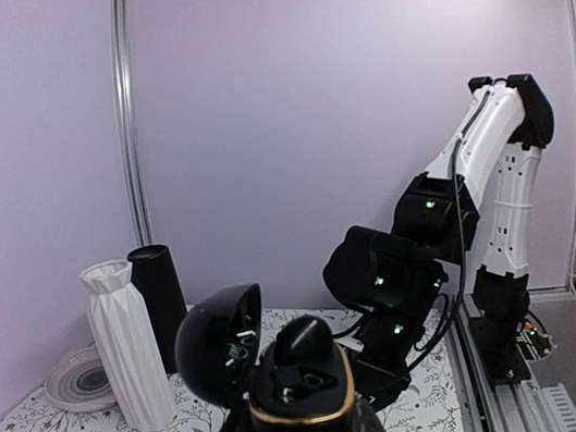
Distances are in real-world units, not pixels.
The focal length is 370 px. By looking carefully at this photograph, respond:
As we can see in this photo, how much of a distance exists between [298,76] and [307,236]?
338mm

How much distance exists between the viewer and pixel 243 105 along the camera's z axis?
768mm

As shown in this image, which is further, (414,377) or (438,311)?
(438,311)

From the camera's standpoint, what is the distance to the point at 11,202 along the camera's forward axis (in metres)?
0.53

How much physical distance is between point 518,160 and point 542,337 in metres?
0.33

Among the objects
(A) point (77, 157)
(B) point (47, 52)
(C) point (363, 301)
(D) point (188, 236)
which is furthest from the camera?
(D) point (188, 236)

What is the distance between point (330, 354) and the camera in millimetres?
89

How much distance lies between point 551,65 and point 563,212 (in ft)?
1.02

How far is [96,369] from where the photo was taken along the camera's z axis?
1.898 feet

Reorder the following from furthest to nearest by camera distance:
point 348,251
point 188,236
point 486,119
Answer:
point 188,236 → point 486,119 → point 348,251

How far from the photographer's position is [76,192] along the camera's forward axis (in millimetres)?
695

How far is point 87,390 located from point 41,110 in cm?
52.1

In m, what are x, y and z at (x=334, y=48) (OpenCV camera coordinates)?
(0.092, -0.338, 0.693)

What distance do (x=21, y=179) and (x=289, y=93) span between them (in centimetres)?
55.0

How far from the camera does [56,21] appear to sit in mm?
601

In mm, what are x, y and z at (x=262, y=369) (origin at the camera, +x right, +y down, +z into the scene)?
(-6, 35, 80)

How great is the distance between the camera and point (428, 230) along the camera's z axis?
34.8 centimetres

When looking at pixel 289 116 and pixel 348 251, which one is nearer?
pixel 348 251

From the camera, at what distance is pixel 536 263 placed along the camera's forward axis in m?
0.68

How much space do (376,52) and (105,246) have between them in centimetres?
71.2

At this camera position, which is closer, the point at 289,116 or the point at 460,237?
the point at 460,237

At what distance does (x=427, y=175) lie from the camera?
385 millimetres

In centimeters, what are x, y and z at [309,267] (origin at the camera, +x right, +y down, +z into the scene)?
(4.8, 11.3, 81.3)
